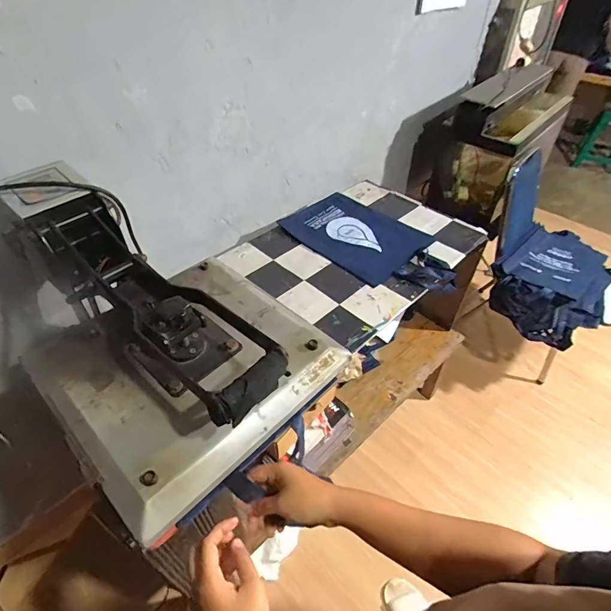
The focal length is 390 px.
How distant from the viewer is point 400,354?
1.548m

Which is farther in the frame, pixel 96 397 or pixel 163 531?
pixel 96 397

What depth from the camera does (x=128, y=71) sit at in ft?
2.705

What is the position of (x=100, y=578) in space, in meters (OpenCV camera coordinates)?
(-0.667, 0.890, 1.263)

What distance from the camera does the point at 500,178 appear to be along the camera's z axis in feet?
5.284

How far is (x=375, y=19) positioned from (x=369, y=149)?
0.465m

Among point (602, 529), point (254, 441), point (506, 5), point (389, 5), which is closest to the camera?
point (254, 441)

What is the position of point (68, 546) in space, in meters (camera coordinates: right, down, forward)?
(-0.770, 0.784, 1.261)

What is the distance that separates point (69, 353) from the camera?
0.615m

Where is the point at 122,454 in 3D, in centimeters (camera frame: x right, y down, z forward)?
(-23.5, 19.1, 49.8)

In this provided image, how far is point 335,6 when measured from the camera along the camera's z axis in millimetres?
1241

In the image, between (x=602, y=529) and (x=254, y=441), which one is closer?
(x=254, y=441)

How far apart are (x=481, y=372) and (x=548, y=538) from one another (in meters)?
0.711

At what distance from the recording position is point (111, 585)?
1275mm

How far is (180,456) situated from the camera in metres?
0.498

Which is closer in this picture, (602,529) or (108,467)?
(108,467)

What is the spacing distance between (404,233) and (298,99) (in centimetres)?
68.4

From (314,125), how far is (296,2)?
1.332 ft

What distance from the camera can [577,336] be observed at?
2087mm

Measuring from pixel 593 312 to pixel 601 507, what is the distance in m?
0.742

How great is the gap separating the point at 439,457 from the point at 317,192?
1.197 m

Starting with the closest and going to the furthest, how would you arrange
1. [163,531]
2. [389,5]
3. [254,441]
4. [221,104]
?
1. [163,531]
2. [254,441]
3. [221,104]
4. [389,5]

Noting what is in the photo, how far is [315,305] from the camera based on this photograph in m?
1.026
